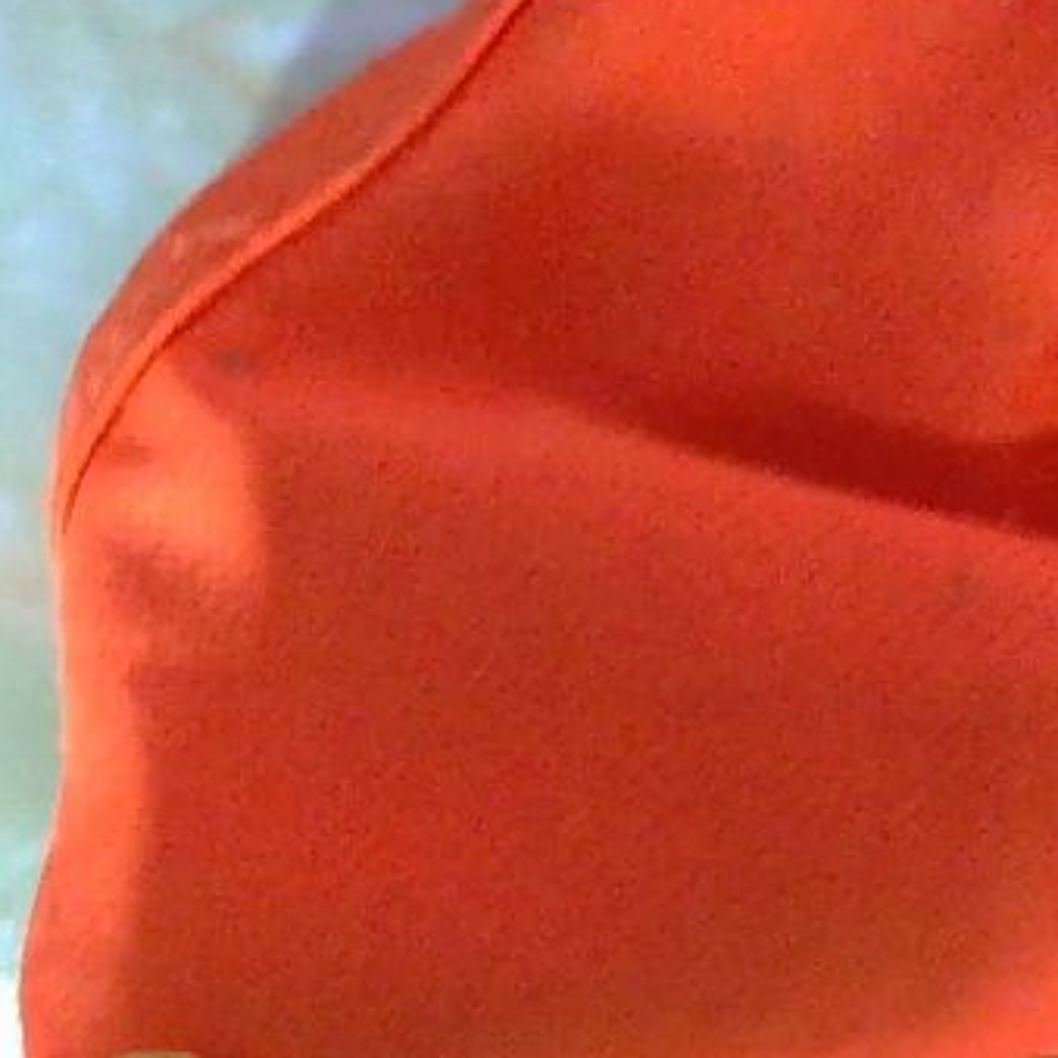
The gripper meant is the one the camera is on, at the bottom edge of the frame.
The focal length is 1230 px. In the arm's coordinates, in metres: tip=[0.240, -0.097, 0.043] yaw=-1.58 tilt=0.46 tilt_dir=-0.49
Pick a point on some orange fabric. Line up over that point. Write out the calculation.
Orange fabric: pixel (822, 547)
Going straight down, the gripper lands at: (566, 970)
Gap right in the image ≈ 0.023 m
Gap up in the image ≈ 0.038 m
Image right, in the arm's axes = (cos(yaw), sin(yaw)) = (cos(-1.58), sin(-1.58)) = (-0.009, -1.000)
Image up, in the arm's axes = (-sin(yaw), cos(yaw)) = (1.000, -0.009)
Move = gap right × image right + gap up × image up = 0.023 × (-0.009, -1.000) + 0.038 × (1.000, -0.009) = (0.038, -0.023) m
Goal = tip + move = (0.240, -0.097) + (0.038, -0.023) = (0.278, -0.120) m
Length of the move = √(0.038² + (-0.023)²) = 0.044 m
Lined up before the move (within 0.02 m)? 0.044 ≥ 0.02, so no
